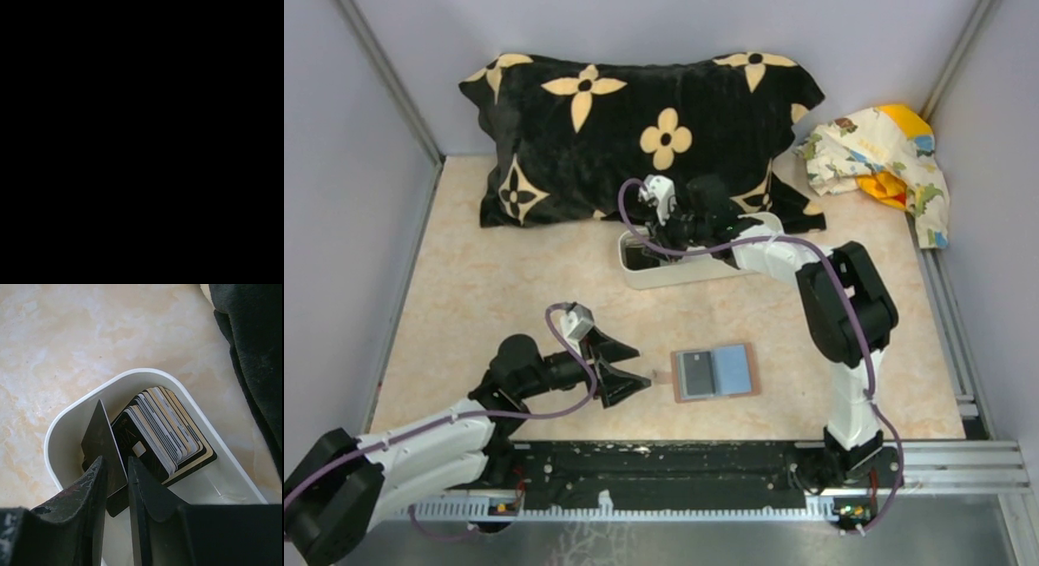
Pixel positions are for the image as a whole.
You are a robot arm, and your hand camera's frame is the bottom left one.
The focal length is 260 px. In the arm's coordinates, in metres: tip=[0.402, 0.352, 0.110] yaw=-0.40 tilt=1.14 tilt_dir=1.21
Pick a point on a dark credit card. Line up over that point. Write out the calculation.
Dark credit card: at (102, 439)
Going straight down, the gripper lands at: (119, 463)
Offset right in the picture ≈ -0.013 m
Offset up in the picture ≈ 0.017 m
Picture right, in the arm's axes = (cos(yaw), sin(yaw)) = (cos(-0.40), sin(-0.40)) = (0.921, -0.389)
Picture up, in the arm's axes = (-sin(yaw), cos(yaw)) = (0.389, 0.921)
Move = offset right × picture right + offset up × picture up = -0.013 × (0.921, -0.389) + 0.017 × (0.389, 0.921) = (-0.005, 0.021) m
Goal = tip + move = (0.402, 0.352) + (-0.005, 0.021) = (0.397, 0.373) m
Length of the move = √((-0.005)² + 0.021²) = 0.022 m
Lined up to begin with (within 0.02 m)? 0.022 ≥ 0.02, so no
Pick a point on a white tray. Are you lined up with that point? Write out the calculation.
White tray: at (53, 431)
Going straight down, the gripper lands at: (119, 463)
Offset right in the picture ≈ -0.045 m
Offset up in the picture ≈ 0.022 m
Picture right, in the arm's axes = (cos(yaw), sin(yaw)) = (cos(-0.40), sin(-0.40)) = (0.921, -0.389)
Picture up, in the arm's axes = (-sin(yaw), cos(yaw)) = (0.389, 0.921)
Move = offset right × picture right + offset up × picture up = -0.045 × (0.921, -0.389) + 0.022 × (0.389, 0.921) = (-0.033, 0.038) m
Goal = tip + move = (0.402, 0.352) + (-0.033, 0.038) = (0.369, 0.390) m
Length of the move = √((-0.033)² + 0.038²) = 0.050 m
Lined up (within 0.02 m)? 0.050 ≥ 0.02, so no
